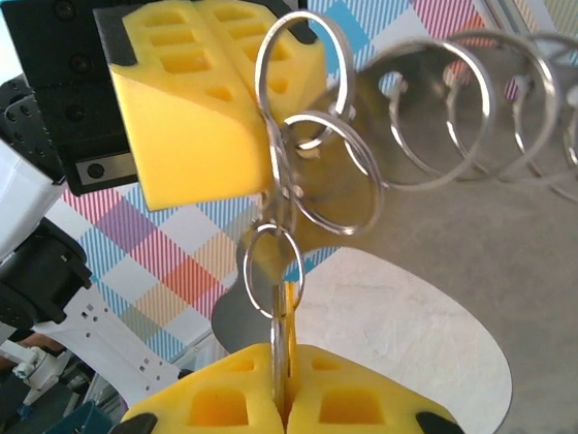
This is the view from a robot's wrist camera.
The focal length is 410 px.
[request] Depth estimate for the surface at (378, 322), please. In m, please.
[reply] 0.574 m
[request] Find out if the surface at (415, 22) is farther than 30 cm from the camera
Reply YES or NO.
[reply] YES
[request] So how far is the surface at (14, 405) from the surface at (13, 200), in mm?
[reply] 3838 mm
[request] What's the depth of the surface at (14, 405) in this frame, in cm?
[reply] 319.3 cm
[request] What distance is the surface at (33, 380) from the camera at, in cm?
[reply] 128.8 cm
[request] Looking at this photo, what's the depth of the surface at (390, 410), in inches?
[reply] 2.5 in
